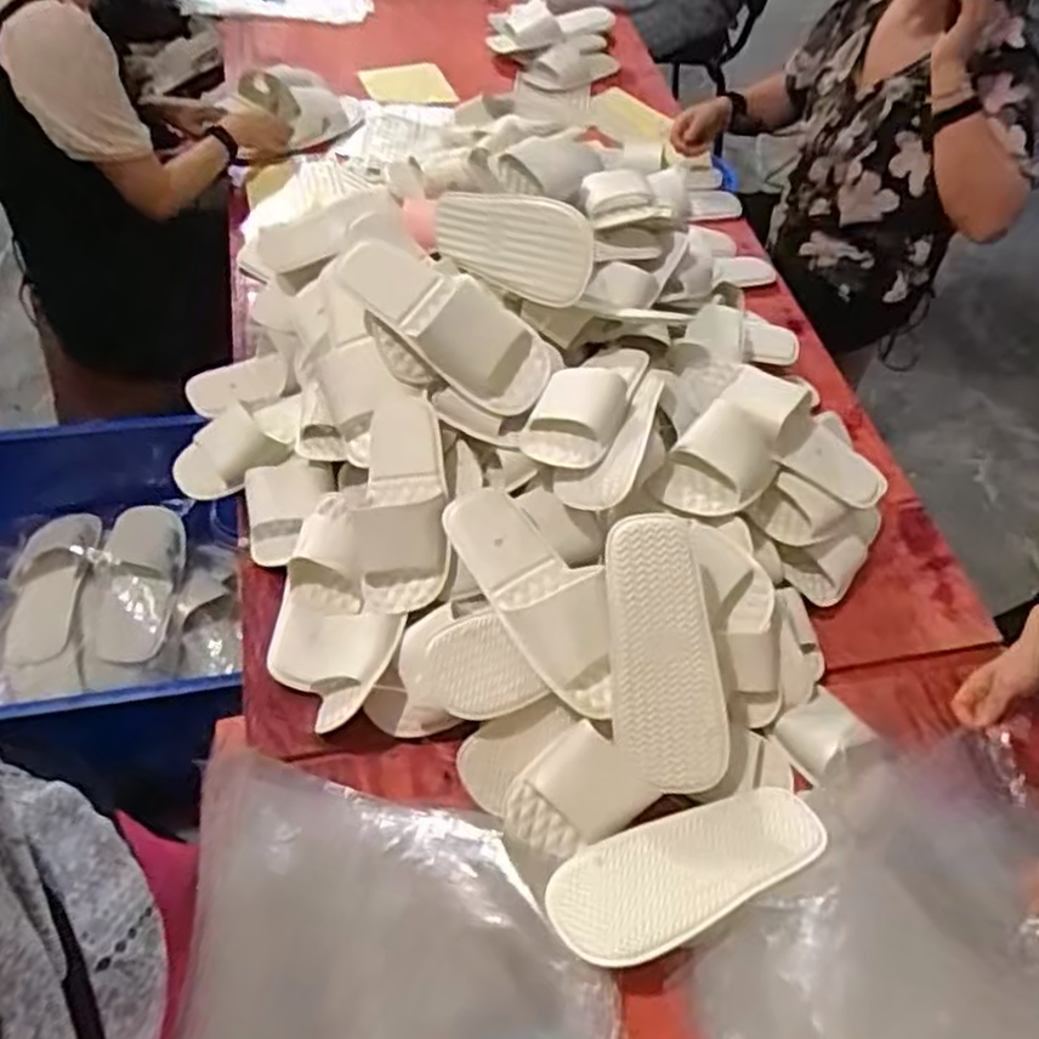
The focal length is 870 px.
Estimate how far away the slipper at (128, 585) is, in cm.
133.0
